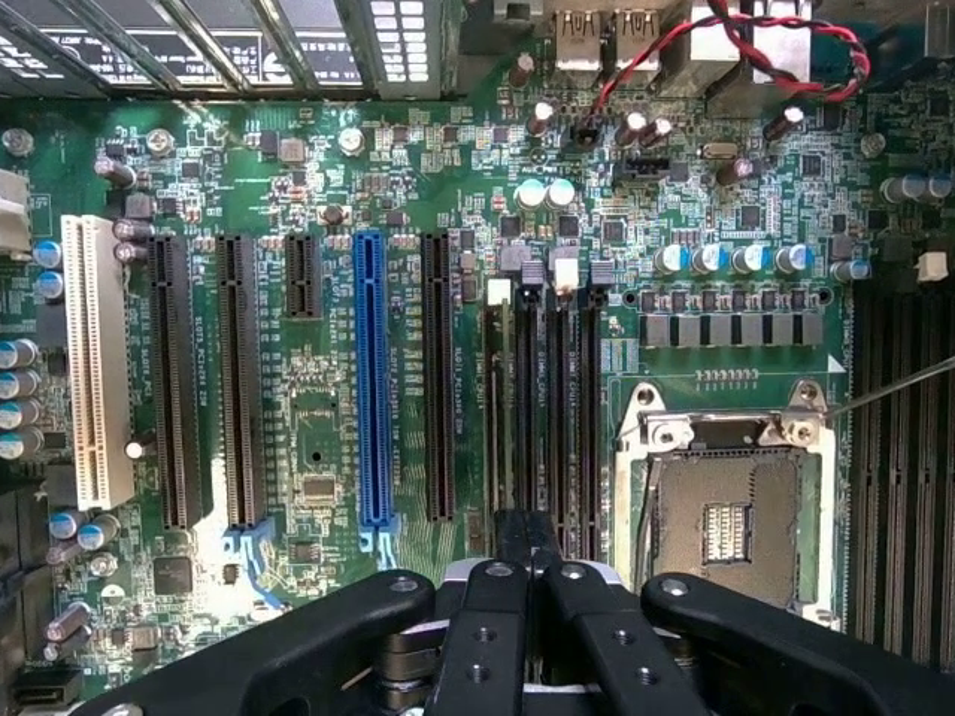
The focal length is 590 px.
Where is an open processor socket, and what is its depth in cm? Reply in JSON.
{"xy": [727, 515], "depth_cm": 19.7}
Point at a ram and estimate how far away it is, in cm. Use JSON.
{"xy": [499, 403], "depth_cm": 19.0}
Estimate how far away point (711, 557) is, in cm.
19.8
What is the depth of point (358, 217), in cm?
18.6
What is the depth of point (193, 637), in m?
0.191
